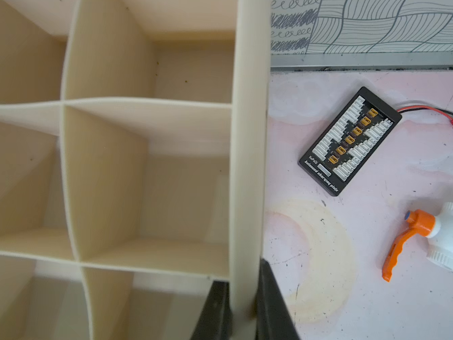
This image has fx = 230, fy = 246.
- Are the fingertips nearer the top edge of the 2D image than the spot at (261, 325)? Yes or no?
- Yes.
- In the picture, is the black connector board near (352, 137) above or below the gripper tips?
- Above.
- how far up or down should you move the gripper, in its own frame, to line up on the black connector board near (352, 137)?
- Down: 4.4 centimetres.
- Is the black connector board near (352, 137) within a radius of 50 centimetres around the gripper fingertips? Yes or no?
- Yes.
